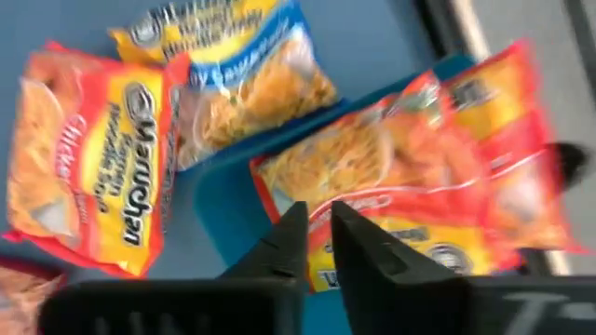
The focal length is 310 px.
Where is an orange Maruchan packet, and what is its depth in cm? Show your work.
Pixel: (91, 167)
Edge pixels: (79, 265), (106, 60)
Size in pixels = sqrt((106 - 79)**2 + (265 - 60)**2) = 207 px
Physical size ~ 13.1 cm
Depth = focal length * physical size / size in pixels = 310 * 13.1 / 207 = 19.6 cm
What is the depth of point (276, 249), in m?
0.070
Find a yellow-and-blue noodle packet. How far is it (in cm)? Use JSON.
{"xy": [262, 84], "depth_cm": 19.2}
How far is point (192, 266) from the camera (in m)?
0.235
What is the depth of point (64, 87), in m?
0.181
